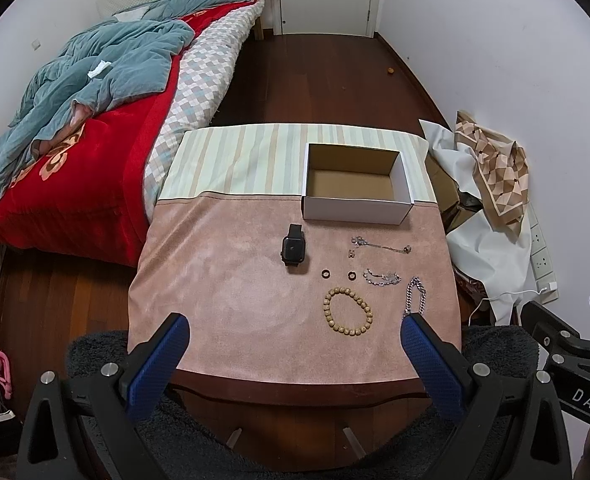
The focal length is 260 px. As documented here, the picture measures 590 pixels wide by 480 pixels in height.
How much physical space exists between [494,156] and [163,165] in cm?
106.0

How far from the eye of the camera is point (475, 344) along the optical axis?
0.345m

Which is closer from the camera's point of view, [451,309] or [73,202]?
[451,309]

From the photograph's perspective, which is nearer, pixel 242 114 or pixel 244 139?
pixel 244 139

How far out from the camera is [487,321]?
2.371 feet

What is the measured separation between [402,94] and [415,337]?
1.724 meters

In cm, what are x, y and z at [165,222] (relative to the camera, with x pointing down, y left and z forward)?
(-3.4, 25.1, 45.4)

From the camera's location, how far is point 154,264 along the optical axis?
0.412 m

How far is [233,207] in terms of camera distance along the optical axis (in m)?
0.466

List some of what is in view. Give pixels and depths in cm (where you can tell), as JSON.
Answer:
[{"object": "pink mat", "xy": [225, 290], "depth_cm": 39.9}, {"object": "thick silver chain", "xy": [415, 297]}, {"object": "red blanket", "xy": [82, 190], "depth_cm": 45.4}, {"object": "wooden bead bracelet", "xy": [348, 311]}, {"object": "black smartwatch", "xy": [294, 249], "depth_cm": 38.1}, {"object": "open white cardboard box", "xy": [357, 207], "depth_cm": 40.5}]

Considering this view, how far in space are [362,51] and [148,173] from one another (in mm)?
2023

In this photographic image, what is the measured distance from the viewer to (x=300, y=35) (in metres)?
1.795

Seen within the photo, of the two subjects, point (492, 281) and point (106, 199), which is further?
point (492, 281)

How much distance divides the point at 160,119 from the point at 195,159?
0.562ft

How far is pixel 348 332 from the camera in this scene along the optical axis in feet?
1.196

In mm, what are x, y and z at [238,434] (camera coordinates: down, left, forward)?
(578, 168, 594)

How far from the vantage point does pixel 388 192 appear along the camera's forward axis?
0.475 meters

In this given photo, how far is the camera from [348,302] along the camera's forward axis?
38.9 cm
